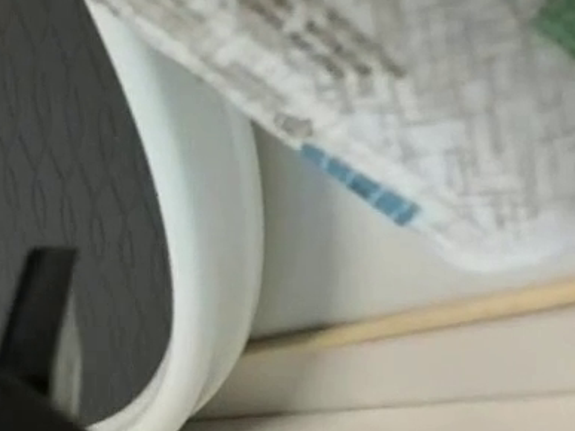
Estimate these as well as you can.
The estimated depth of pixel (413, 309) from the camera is 11 in.
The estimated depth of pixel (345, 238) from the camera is 11 in.
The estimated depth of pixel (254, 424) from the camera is 15 in.
